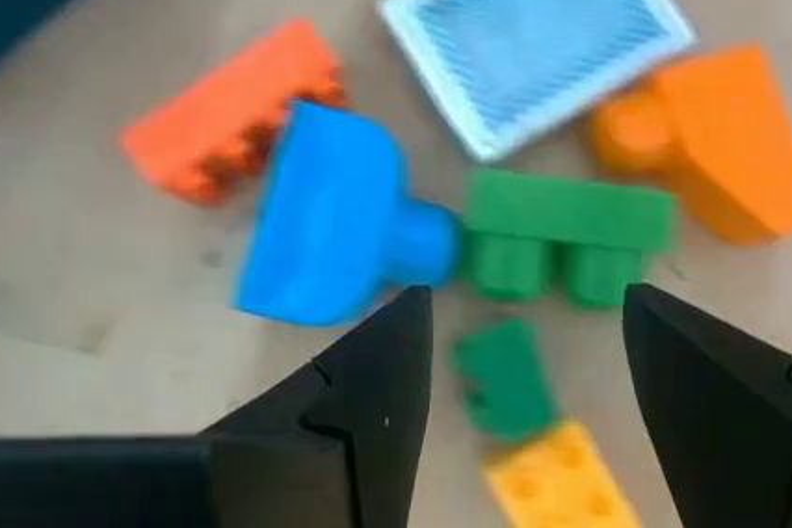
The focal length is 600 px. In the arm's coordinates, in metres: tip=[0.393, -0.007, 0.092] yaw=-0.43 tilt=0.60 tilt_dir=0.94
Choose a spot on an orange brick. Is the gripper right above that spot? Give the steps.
Orange brick: pixel (231, 129)
Spot straight below the gripper: (462, 323)
Error right in the picture ≈ -0.072 m
Error up in the picture ≈ 0.054 m
Picture right, in the arm's axes = (cos(yaw), sin(yaw)) = (cos(-0.43), sin(-0.43)) = (0.909, -0.417)
Picture up, in the arm's axes = (-sin(yaw), cos(yaw)) = (0.417, 0.909)
Move = error right × picture right + error up × picture up = -0.072 × (0.909, -0.417) + 0.054 × (0.417, 0.909) = (-0.043, 0.079) m
New position = tip + move = (0.393, -0.007) + (-0.043, 0.079) = (0.350, 0.072) m
Length of the move = √((-0.043)² + 0.079²) = 0.090 m
Lined up (within 0.02 m)? 0.090 ≥ 0.02, so no
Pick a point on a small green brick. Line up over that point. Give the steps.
Small green brick: pixel (504, 380)
Spot straight below the gripper: (462, 323)
Error right in the picture ≈ 0.008 m
Error up in the picture ≈ -0.016 m
Picture right, in the arm's axes = (cos(yaw), sin(yaw)) = (cos(-0.43), sin(-0.43)) = (0.909, -0.417)
Picture up, in the arm's axes = (-sin(yaw), cos(yaw)) = (0.417, 0.909)
Move = error right × picture right + error up × picture up = 0.008 × (0.909, -0.417) + (-0.016) × (0.417, 0.909) = (0.001, -0.018) m
New position = tip + move = (0.393, -0.007) + (0.001, -0.018) = (0.394, -0.025) m
Length of the move = √(0.001² + (-0.018)²) = 0.018 m
Lined up before the move (within 0.02 m)? 0.018 < 0.02, so yes
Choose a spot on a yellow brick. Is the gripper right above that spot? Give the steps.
Yellow brick: pixel (566, 482)
Spot straight below the gripper: (462, 323)
Error right in the picture ≈ 0.028 m
Error up in the picture ≈ -0.046 m
Picture right, in the arm's axes = (cos(yaw), sin(yaw)) = (cos(-0.43), sin(-0.43)) = (0.909, -0.417)
Picture up, in the arm's axes = (-sin(yaw), cos(yaw)) = (0.417, 0.909)
Move = error right × picture right + error up × picture up = 0.028 × (0.909, -0.417) + (-0.046) × (0.417, 0.909) = (0.006, -0.053) m
New position = tip + move = (0.393, -0.007) + (0.006, -0.053) = (0.399, -0.060) m
Length of the move = √(0.006² + (-0.053)²) = 0.053 m
Lined up (within 0.02 m)? 0.053 ≥ 0.02, so no
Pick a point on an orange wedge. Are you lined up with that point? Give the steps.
Orange wedge: pixel (724, 138)
Spot straight below the gripper: (462, 323)
Error right in the picture ≈ 0.079 m
Error up in the picture ≈ 0.056 m
Picture right, in the arm's axes = (cos(yaw), sin(yaw)) = (cos(-0.43), sin(-0.43)) = (0.909, -0.417)
Picture up, in the arm's axes = (-sin(yaw), cos(yaw)) = (0.417, 0.909)
Move = error right × picture right + error up × picture up = 0.079 × (0.909, -0.417) + 0.056 × (0.417, 0.909) = (0.095, 0.018) m
New position = tip + move = (0.393, -0.007) + (0.095, 0.018) = (0.488, 0.011) m
Length of the move = √(0.095² + 0.018²) = 0.097 m
Lined up (within 0.02 m)? 0.097 ≥ 0.02, so no
